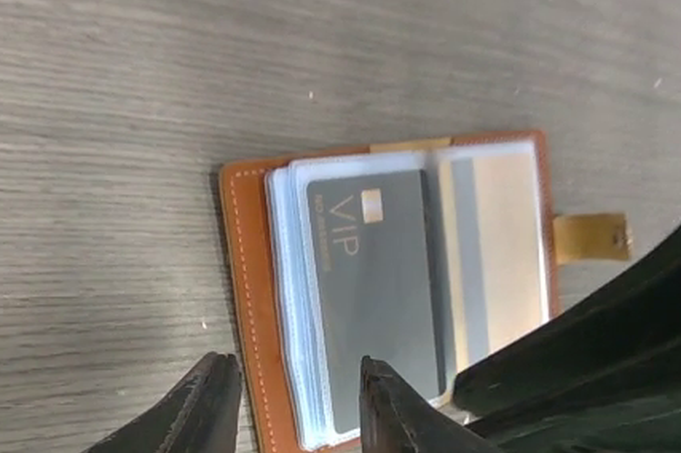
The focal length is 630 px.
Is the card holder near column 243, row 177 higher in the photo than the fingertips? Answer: yes
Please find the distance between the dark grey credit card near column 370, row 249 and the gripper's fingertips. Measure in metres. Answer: ~0.08 m
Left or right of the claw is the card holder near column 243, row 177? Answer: left
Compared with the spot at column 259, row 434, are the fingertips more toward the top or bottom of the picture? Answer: top
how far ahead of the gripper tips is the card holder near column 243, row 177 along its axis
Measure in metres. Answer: ~0.07 m
